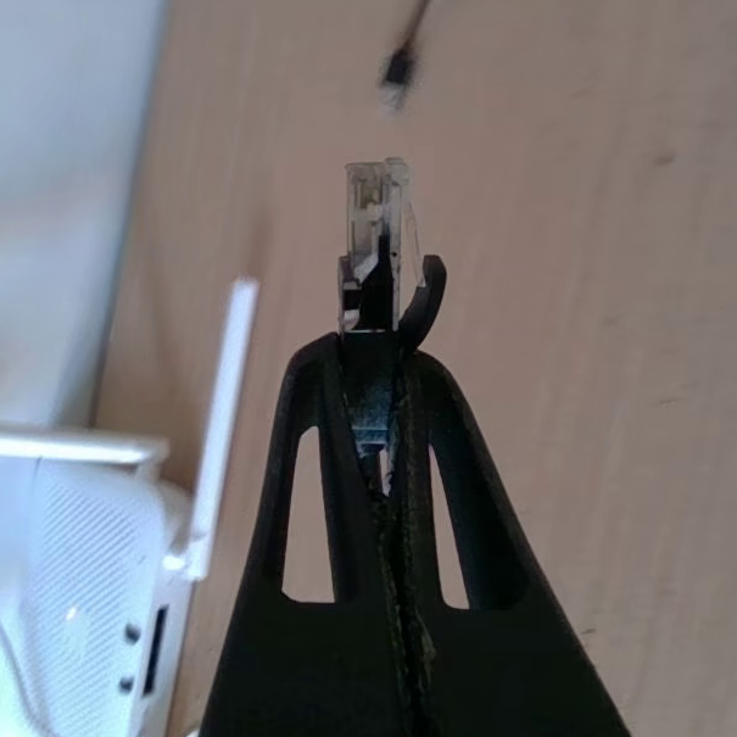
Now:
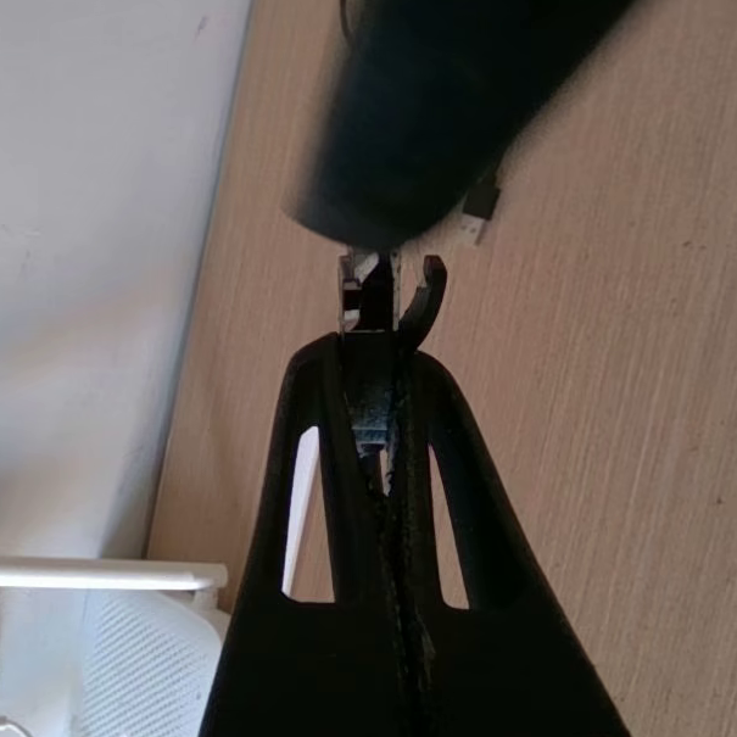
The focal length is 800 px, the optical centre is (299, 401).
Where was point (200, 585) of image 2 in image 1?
[143, 456]
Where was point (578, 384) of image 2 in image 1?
[486, 230]
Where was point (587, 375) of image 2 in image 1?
[494, 221]
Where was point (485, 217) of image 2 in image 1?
[402, 85]
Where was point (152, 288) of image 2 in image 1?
[92, 179]
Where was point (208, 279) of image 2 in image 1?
[147, 172]
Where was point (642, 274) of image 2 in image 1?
[541, 124]
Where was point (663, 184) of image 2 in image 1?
[559, 41]
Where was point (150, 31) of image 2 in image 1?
out of view
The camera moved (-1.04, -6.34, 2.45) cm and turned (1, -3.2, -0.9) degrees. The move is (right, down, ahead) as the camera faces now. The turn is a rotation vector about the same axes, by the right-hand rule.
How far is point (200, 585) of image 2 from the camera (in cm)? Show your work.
Same point in image 1: (143, 456)
Lens distortion: small
Corrected for the turn = (143, 456) rotated by (-1, 3.2, 0.9) degrees = (188, 467)
Disparity in y = 467 - 585 = -118 px
Pixels from centre = 467 - 401 = 66 px
Depth = (focal length * move down - pixels from centre * move ahead) / disparity = (800 * (-6.34) - 66 * 2.45) / (-118) = (-5072 - 161.7) / (-118) = -5233.7 / (-118) = 44.4 cm
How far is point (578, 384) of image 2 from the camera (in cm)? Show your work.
Same point in image 1: (486, 230)
Lens distortion: small
Corrected for the turn = (486, 230) rotated by (-1, 3.2, 0.9) degrees = (536, 245)
Disparity in y = 245 - 384 = -139 px
Pixels from centre = 245 - 401 = -156 px
Depth = (focal length * move down - pixels from centre * move ahead) / disparity = (800 * (-6.34) - (-156) * 2.45) / (-139) = (-5072 - (-382.2)) / (-139) = -4689.8 / (-139) = 33.7 cm
